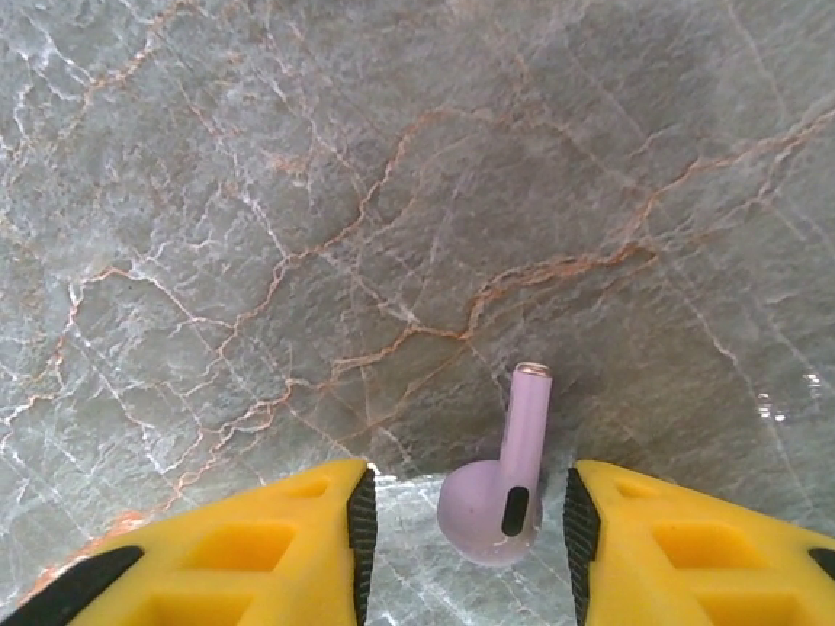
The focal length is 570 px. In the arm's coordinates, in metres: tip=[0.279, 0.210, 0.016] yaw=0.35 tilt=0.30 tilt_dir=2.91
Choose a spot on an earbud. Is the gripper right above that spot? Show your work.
Earbud: at (488, 510)
Where the gripper would land: (472, 486)
Error right in the picture ≈ 0.003 m
Error up in the picture ≈ -0.001 m
Picture right, in the arm's axes = (cos(yaw), sin(yaw)) = (cos(0.35), sin(0.35)) = (0.939, 0.343)
Picture up, in the arm's axes = (-sin(yaw), cos(yaw)) = (-0.343, 0.939)
Move = error right × picture right + error up × picture up = 0.003 × (0.939, 0.343) + (-0.001) × (-0.343, 0.939) = (0.003, 0.000) m
New position = tip + move = (0.279, 0.210) + (0.003, 0.000) = (0.282, 0.210) m
Length of the move = √(0.003² + 0.000²) = 0.003 m
Lined up (within 0.02 m)? 0.003 < 0.02, so yes
